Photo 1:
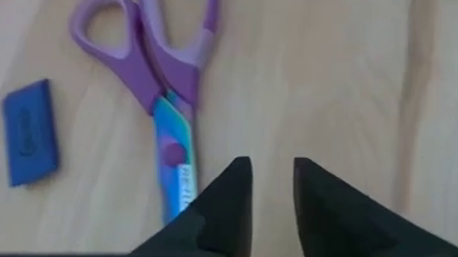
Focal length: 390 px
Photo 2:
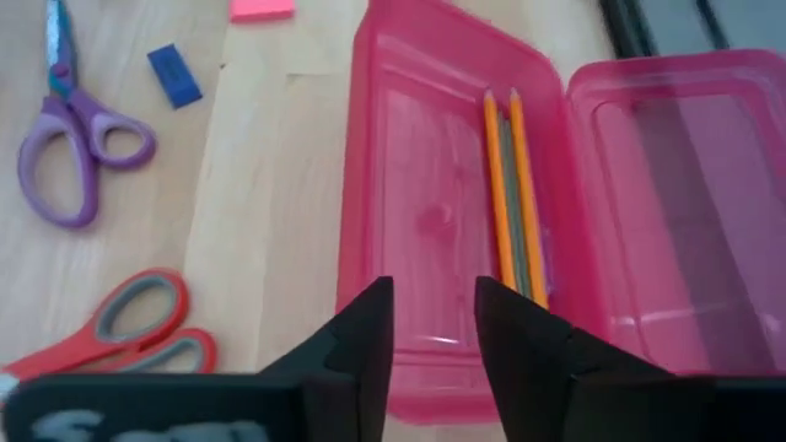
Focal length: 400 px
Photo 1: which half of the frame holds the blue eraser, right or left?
left
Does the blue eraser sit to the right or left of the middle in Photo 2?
left
